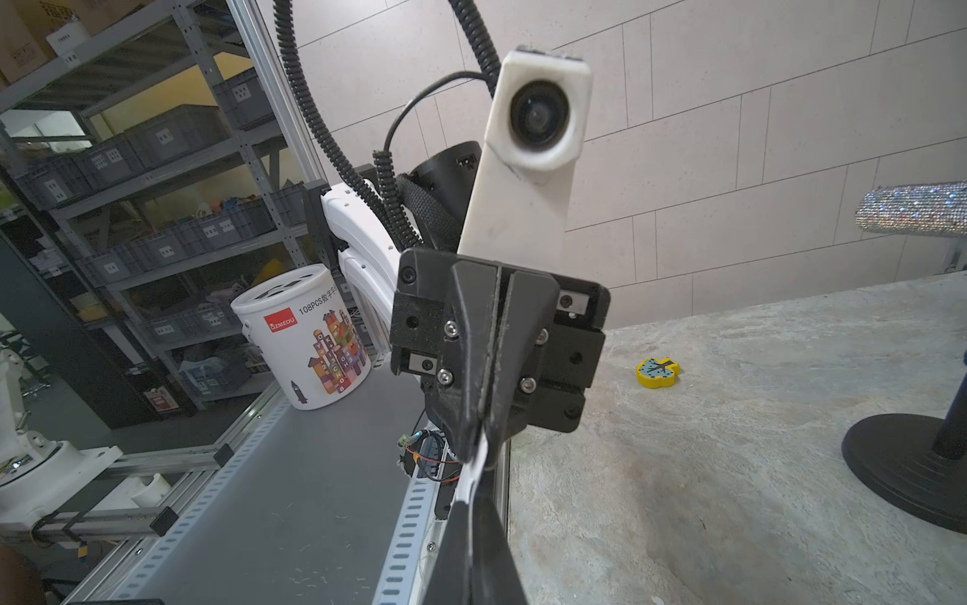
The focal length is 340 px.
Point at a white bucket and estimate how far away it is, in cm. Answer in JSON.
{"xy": [293, 313], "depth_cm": 59.9}
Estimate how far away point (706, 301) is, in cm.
63.9
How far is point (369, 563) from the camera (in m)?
0.379
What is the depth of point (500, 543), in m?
0.071
